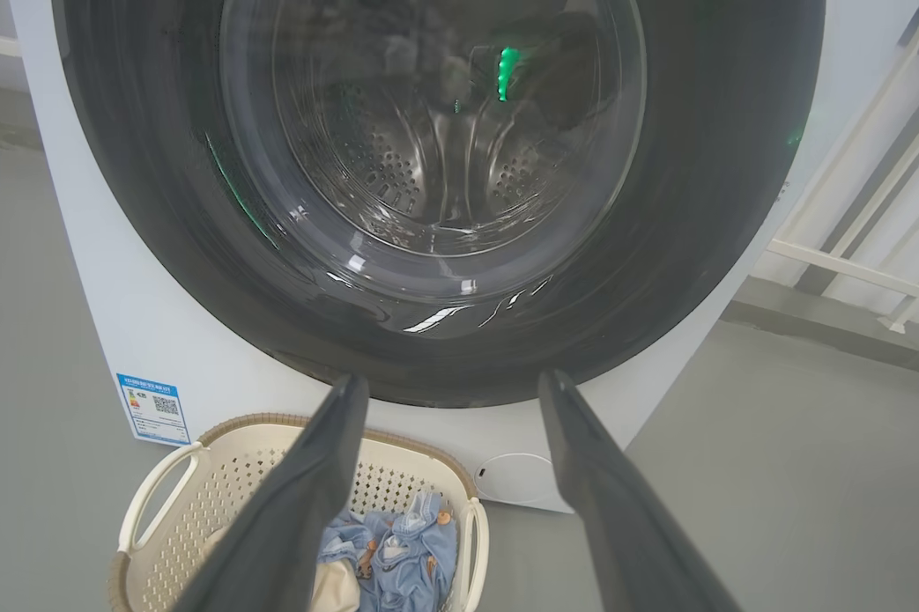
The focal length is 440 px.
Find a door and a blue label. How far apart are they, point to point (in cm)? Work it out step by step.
Door: pixel (694, 221), depth ~ 30.5 cm
Blue label: pixel (153, 409), depth ~ 47.5 cm
Difference across the image ~ 53.7 cm
Depth difference = 47.5 - 30.5 = 17.0 cm
Total distance = sqrt(difference across the image**2 + depth difference**2) = sqrt(53.7**2 + 17.0**2) = 56.3 cm
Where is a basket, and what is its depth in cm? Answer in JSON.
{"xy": [166, 546], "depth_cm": 36.7}
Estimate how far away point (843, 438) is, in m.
0.884
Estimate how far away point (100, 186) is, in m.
0.333
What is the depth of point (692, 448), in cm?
75.7
